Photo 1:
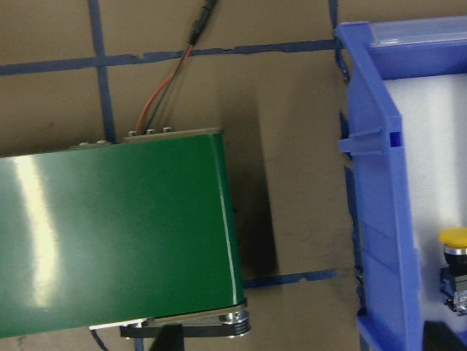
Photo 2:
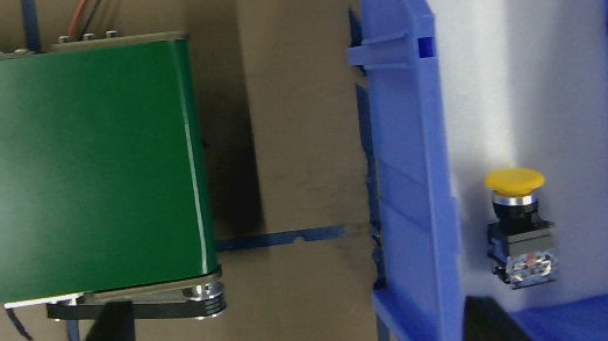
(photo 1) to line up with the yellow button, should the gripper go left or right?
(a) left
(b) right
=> b
